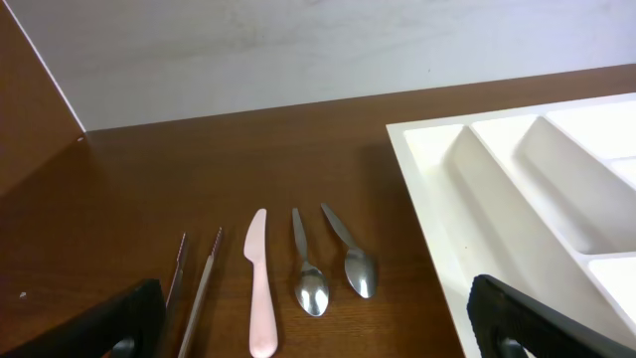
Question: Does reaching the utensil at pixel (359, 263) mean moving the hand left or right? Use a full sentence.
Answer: Horizontally, the utensil at pixel (359, 263) is offset from the gripper to the right.

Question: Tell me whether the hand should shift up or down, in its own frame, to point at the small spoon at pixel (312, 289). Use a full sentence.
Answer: In the gripper's own frame, the vertical direction toward the small spoon at pixel (312, 289) is down.

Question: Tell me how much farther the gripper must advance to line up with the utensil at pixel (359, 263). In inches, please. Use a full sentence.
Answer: The gripper's remaining advance to be level with the utensil at pixel (359, 263) is 6.0 in.

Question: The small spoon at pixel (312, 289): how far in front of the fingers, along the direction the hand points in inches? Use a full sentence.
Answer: The approach depth from the fingertips to the small spoon at pixel (312, 289) is about 5.1 in.

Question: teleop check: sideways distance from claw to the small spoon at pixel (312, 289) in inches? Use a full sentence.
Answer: The left/right displacement of the small spoon at pixel (312, 289) relative to the tool tip is 0.2 in left.

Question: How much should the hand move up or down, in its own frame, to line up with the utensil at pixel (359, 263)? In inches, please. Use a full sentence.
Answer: The up/down offset of the utensil at pixel (359, 263) from the tool axis, in the gripper's frame, is 4.6 in down.

